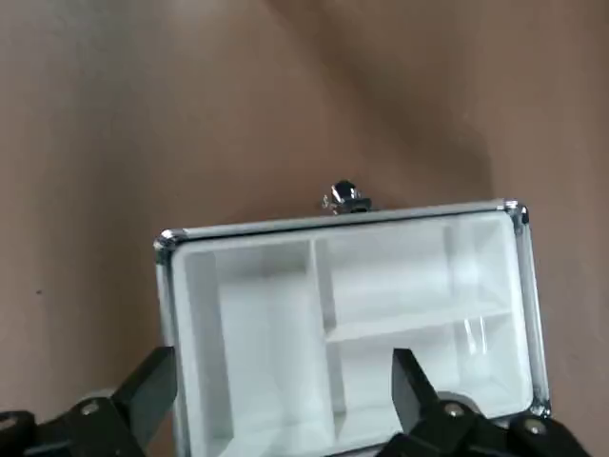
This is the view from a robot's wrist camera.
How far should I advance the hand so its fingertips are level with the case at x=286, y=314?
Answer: 10.6 centimeters forward.
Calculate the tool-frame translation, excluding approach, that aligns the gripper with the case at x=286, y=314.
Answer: 0.7 centimeters left / 2.0 centimeters down.
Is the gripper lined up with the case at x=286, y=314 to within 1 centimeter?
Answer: no
